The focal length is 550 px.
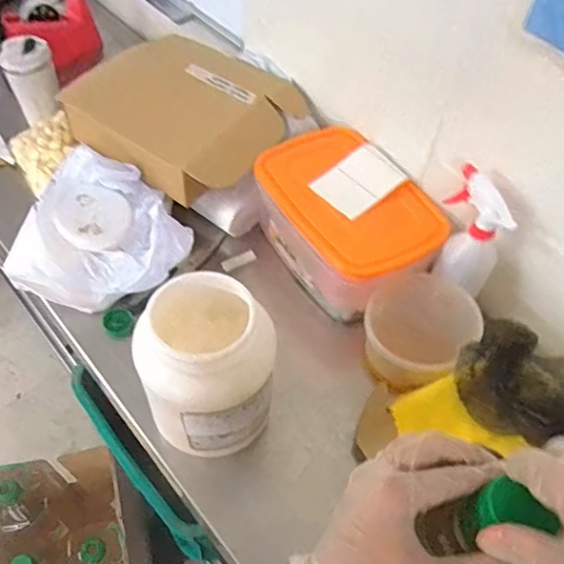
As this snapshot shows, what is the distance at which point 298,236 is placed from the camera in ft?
2.714

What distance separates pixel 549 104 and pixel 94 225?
0.615m

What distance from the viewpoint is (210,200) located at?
0.919 m

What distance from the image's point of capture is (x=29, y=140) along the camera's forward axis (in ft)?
3.244

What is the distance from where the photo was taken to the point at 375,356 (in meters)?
0.731

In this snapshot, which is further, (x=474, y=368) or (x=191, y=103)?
(x=191, y=103)

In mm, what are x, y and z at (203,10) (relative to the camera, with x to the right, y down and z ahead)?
(-167, -537, 1211)

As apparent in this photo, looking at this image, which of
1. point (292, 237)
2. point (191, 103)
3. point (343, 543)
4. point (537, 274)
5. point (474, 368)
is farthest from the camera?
point (191, 103)

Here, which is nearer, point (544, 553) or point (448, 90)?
point (544, 553)

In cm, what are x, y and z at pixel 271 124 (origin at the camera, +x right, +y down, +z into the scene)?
(-2.3, -24.9, 95.4)

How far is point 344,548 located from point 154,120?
2.836 ft

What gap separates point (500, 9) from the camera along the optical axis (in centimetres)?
66.4

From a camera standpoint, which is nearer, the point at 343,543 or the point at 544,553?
the point at 544,553

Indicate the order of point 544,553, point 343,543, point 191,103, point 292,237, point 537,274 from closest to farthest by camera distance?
point 544,553 < point 343,543 < point 537,274 < point 292,237 < point 191,103

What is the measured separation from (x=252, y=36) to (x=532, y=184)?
0.584 metres

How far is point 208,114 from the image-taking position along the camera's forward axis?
38.84 inches

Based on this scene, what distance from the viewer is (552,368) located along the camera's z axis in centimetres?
63.7

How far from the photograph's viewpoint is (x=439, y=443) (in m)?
0.350

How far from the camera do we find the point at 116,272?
0.833 meters

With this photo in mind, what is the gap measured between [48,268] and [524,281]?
67.7 cm

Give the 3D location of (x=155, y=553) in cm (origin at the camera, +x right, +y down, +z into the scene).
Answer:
(-32.8, 70.6, 129.8)

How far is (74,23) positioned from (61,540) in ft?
3.887

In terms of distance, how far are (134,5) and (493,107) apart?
38.62 inches
